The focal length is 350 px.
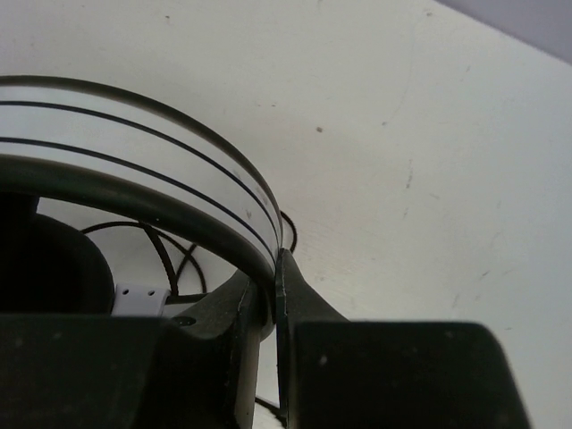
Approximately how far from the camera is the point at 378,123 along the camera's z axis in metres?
0.384

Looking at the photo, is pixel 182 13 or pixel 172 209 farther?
pixel 182 13

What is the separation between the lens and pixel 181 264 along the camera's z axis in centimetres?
33.8

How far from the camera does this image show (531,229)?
383 mm

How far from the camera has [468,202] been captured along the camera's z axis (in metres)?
0.380

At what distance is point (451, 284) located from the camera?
36.3cm

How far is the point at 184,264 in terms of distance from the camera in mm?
338

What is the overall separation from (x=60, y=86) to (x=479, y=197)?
40.2 centimetres

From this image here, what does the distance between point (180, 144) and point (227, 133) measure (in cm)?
28.7

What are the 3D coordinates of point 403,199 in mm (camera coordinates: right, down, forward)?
(125, -21, 373)

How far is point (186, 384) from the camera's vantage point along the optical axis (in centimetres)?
4.1

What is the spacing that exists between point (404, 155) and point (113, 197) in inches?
14.08

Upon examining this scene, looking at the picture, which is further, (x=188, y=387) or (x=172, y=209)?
(x=172, y=209)

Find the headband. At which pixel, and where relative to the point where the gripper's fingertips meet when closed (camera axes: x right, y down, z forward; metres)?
(134, 161), offset (-0.027, -0.029, -0.074)

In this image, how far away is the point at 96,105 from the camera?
0.080 m

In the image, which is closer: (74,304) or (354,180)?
(74,304)

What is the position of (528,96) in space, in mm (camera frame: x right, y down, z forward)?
(288, -146, 411)

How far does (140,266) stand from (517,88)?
466 mm
